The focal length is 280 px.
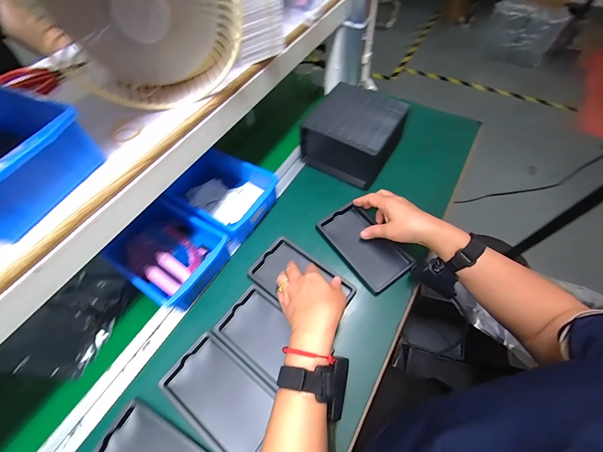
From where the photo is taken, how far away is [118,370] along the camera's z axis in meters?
0.41

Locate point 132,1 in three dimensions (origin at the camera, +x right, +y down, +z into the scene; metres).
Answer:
(-0.164, -0.219, 0.275)

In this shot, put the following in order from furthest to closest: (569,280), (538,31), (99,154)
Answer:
(538,31) → (569,280) → (99,154)

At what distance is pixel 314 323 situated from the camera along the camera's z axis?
33.8cm

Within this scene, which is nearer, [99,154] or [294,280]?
[99,154]

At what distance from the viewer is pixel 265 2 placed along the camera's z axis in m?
0.35

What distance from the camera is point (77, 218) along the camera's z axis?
0.28 metres

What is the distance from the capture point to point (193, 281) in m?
0.42

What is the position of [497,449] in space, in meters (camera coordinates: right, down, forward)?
(0.149, 0.170, 0.214)

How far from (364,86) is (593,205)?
2.301 feet

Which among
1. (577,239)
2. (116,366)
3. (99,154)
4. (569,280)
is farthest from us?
(569,280)

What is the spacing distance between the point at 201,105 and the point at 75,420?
45.2 cm

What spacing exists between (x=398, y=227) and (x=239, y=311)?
278mm

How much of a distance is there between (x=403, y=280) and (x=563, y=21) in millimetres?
2311

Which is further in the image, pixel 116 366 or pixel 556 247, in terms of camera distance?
pixel 556 247

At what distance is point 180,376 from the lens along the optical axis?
0.39m

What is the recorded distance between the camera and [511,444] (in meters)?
0.21

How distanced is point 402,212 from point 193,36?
1.192 feet

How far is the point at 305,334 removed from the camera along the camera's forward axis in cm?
32.9

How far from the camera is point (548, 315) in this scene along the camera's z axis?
37.0 centimetres

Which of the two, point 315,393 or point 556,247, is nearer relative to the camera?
point 315,393

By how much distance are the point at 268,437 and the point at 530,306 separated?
370mm

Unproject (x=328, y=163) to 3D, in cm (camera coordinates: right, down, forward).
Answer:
(5.6, -12.9, 58.3)
